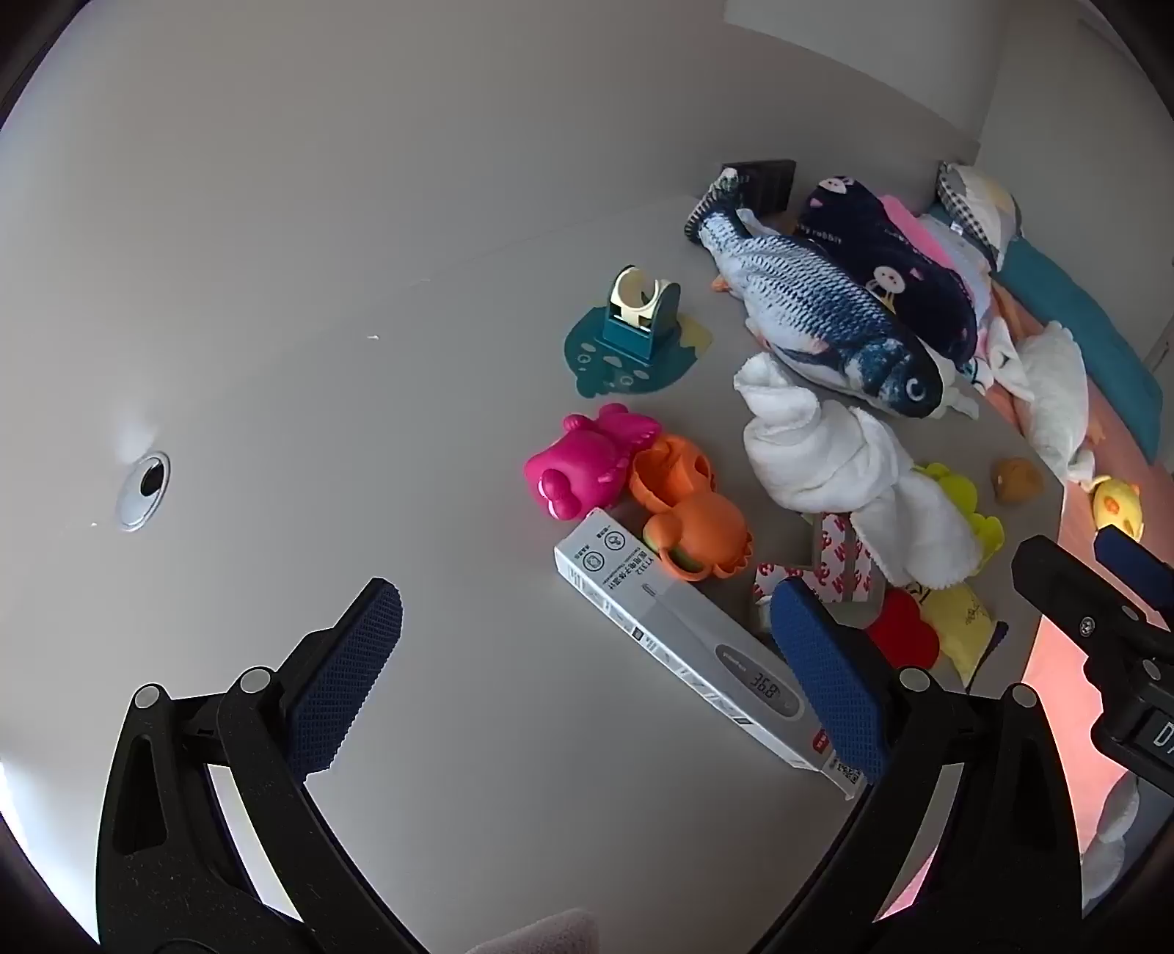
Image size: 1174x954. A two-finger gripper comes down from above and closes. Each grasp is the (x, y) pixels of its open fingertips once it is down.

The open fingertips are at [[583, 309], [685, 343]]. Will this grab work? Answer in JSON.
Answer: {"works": true}

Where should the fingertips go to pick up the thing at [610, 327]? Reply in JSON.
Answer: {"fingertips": [[591, 308], [693, 324]]}

